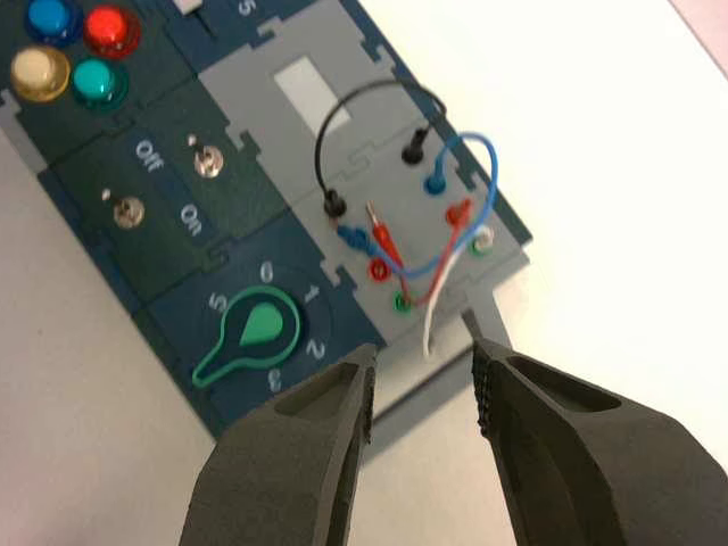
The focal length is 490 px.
Q: Find the distance between the green-rimmed black knob @ (x=261, y=325) and the camera.
A: 0.367 meters B: 0.523 meters C: 0.746 meters D: 0.257 meters
A: D
Q: Is the light-grey panel @ (x=386, y=158) less than 0.54 meters from the camera?
A: No B: Yes
A: B
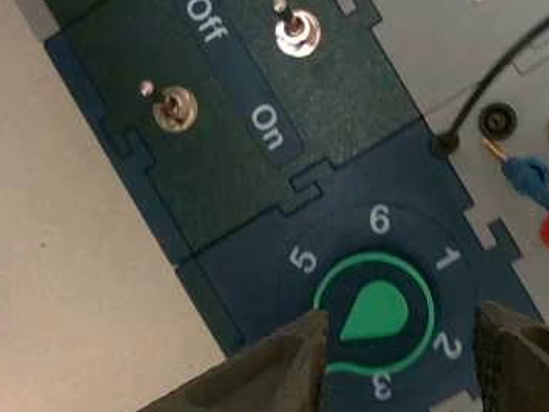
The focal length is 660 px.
Q: Find the distance between the open black socket @ (x=497, y=119) and the camera.
A: 0.865 meters B: 0.441 meters C: 0.224 meters D: 0.114 meters
A: C
Q: Is the spot at (x=475, y=153) less than 0.1 meters from the camera?
A: No B: Yes
A: A
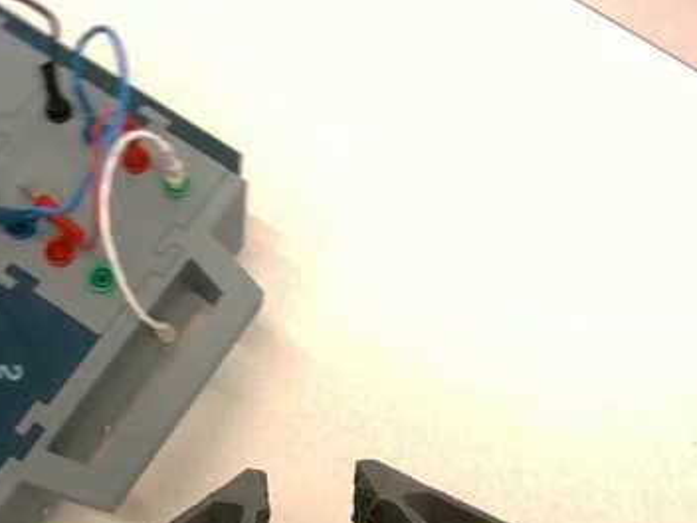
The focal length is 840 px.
Q: Find the distance between the spot at (x=523, y=96) and the camera.
A: 0.531 meters B: 0.867 meters
A: A
Q: Is the spot at (x=470, y=218) less than 1.1 meters from the camera?
A: No B: Yes
A: B
